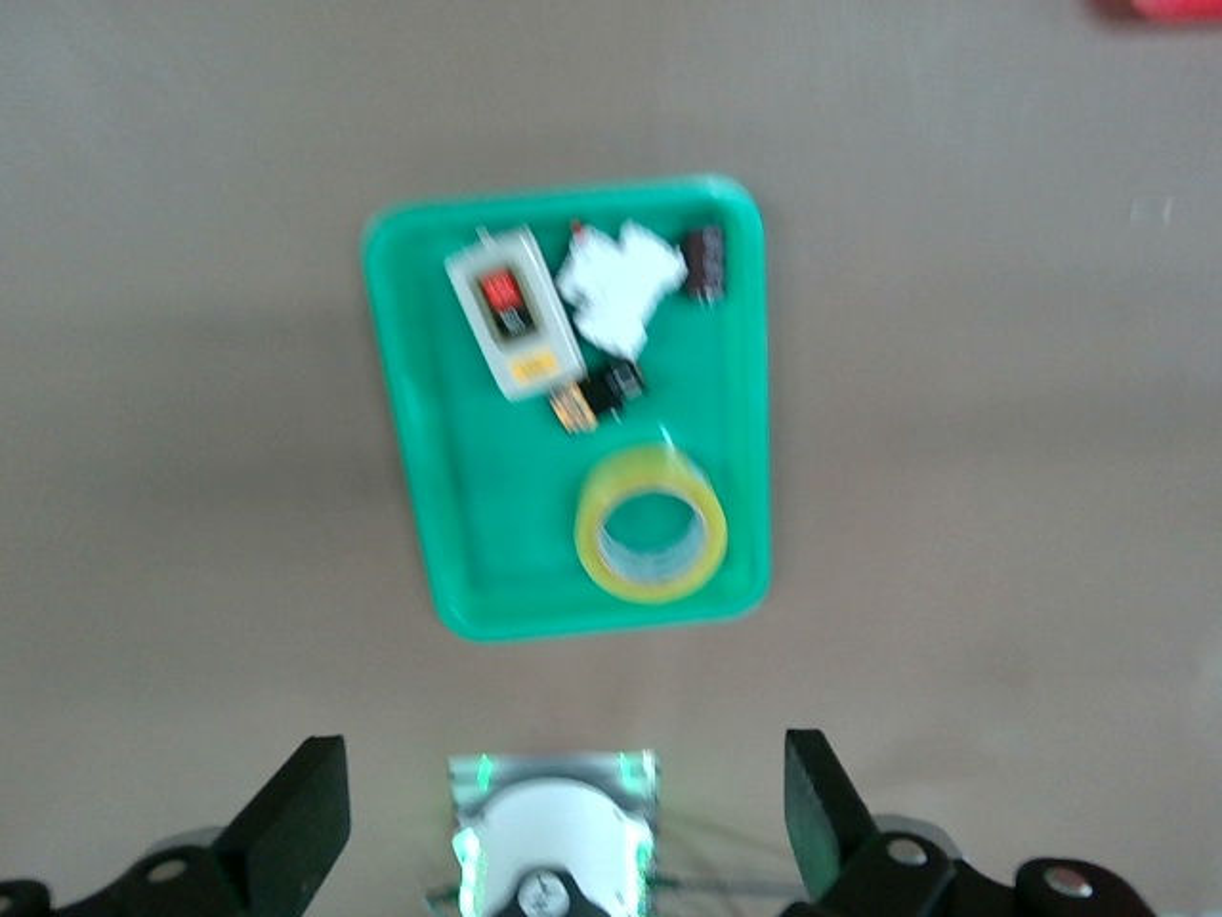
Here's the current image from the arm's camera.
Input: Which of the tape or the green tray seen at (x=493, y=469) would throw a shadow covering more area if both stood equally far from a single light? Format: JSON
Output: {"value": "the green tray"}
Input: Claim one: the tape is bigger than the green tray seen at (x=493, y=469). Claim two: the green tray seen at (x=493, y=469) is bigger than the tape. Which claim is true, claim two or claim one? Format: JSON
Output: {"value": "claim two"}
